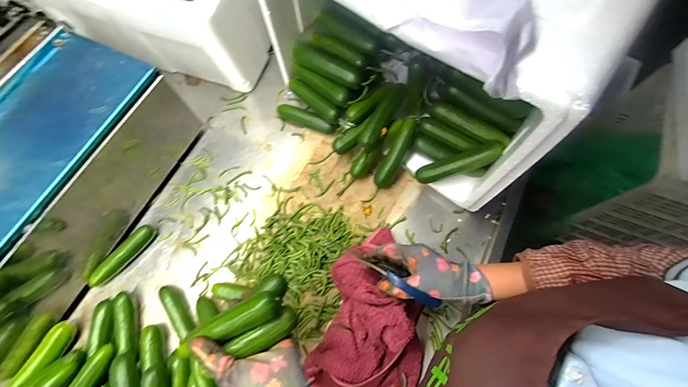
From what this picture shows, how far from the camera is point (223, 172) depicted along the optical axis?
57.8 cm

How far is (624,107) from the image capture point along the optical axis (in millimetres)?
987

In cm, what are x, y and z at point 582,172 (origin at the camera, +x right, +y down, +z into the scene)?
(81.5, -7.3, 103.7)

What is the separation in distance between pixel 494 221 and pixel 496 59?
1.069 ft

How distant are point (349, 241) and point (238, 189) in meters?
0.23

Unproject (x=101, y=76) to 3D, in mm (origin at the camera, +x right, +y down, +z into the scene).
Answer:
(-359, -173, 448)

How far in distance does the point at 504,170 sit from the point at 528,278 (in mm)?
130

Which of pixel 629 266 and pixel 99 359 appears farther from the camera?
pixel 99 359

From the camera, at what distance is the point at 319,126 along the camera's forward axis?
1.876 feet

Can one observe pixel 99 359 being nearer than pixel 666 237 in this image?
Yes

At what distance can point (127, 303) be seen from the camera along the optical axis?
1.539ft

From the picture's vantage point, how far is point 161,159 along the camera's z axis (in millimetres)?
579

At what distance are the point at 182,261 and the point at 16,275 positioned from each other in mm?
255

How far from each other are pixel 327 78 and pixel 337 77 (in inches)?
0.82

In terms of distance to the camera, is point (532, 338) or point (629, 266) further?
point (629, 266)

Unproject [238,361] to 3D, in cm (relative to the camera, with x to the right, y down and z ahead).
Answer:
(-10.8, 17.4, 31.3)

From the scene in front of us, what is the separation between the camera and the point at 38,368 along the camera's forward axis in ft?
1.44

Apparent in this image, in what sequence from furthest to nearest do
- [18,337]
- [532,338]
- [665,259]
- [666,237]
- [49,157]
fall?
[666,237], [18,337], [49,157], [665,259], [532,338]

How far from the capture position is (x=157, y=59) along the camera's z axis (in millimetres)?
630

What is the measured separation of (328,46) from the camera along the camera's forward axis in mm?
536

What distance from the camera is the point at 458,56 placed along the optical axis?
0.957ft

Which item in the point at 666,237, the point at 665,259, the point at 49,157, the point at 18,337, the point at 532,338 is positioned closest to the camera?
the point at 532,338

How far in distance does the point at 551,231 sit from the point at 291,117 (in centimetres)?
106.7
